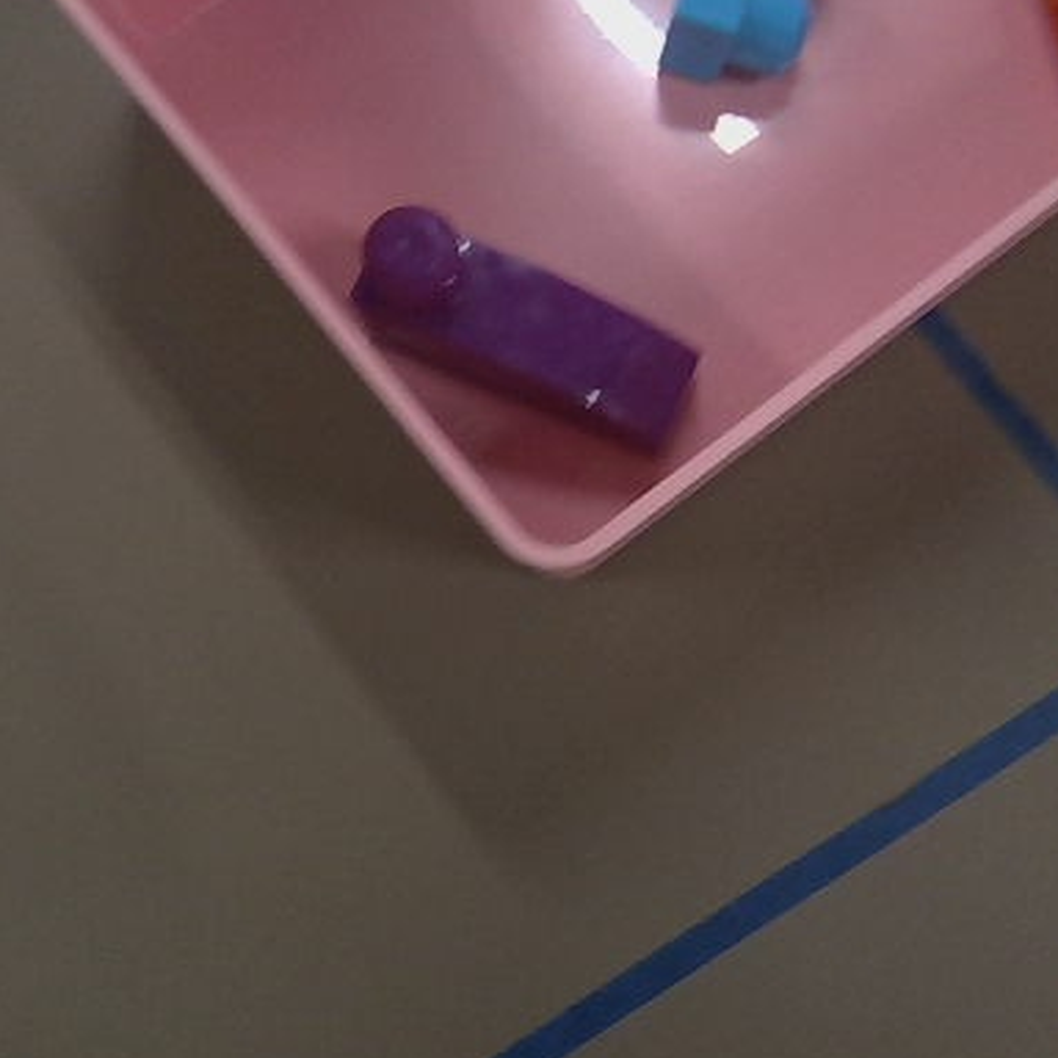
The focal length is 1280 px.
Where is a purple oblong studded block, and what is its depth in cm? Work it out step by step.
Location: (470, 308)
Edge pixels: (363, 253), (677, 410)
Size in pixels = sqrt((677 - 363)**2 + (410 - 253)**2) = 351 px
Physical size ~ 9.7 cm
Depth = focal length * physical size / size in pixels = 1280 * 9.7 / 351 = 35.4 cm
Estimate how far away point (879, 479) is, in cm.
37.5
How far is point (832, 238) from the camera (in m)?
0.388
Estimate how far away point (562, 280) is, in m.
0.354
